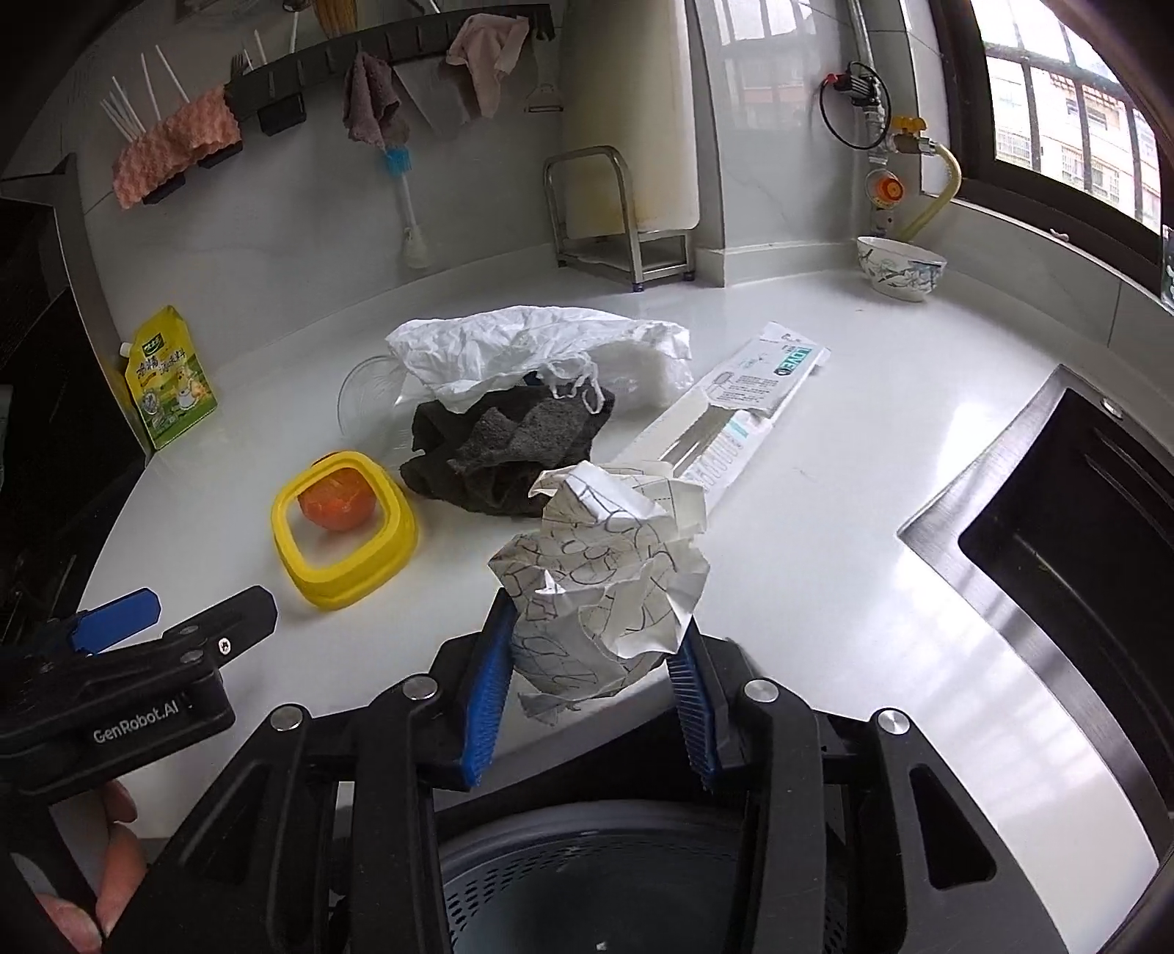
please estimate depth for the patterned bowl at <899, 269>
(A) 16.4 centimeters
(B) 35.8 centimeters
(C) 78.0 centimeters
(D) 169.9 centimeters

B

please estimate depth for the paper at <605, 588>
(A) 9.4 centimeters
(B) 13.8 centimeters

A

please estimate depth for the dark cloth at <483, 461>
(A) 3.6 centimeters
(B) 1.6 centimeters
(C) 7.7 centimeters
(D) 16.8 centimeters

D

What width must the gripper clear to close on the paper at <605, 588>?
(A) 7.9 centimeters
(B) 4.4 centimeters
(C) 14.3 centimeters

B

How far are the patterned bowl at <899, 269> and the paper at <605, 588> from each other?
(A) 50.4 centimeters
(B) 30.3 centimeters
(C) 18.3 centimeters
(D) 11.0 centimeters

A

